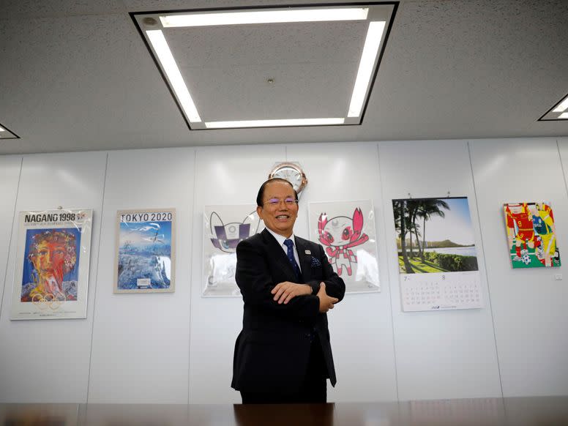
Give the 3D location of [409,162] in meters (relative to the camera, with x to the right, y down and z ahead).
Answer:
(1.37, -0.55, 3.91)

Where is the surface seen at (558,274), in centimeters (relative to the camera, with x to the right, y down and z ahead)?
(279, 62, 363)

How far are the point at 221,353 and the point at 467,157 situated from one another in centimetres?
331

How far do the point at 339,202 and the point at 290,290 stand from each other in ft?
7.73

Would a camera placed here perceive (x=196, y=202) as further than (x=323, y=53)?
Yes

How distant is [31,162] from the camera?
4.00m

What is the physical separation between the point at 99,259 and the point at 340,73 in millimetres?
2982

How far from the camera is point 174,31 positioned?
226 cm

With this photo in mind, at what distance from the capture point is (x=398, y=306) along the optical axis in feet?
11.7

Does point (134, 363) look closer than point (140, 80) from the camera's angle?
No

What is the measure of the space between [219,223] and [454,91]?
248cm

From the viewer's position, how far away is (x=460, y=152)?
12.9 ft

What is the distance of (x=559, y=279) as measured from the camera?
3.62 m

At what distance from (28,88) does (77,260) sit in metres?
1.73

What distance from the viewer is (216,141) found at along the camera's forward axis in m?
3.84

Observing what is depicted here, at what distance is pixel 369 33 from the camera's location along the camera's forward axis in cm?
232

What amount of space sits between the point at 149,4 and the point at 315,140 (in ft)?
7.10

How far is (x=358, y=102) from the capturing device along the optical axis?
3.15 meters

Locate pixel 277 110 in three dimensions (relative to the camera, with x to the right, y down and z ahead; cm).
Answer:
(-6, -93, 325)

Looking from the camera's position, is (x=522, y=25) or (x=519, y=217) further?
(x=519, y=217)

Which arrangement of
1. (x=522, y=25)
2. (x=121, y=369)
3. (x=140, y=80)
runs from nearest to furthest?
1. (x=522, y=25)
2. (x=140, y=80)
3. (x=121, y=369)

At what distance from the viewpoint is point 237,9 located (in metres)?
2.10

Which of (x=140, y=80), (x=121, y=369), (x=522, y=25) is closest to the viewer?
(x=522, y=25)
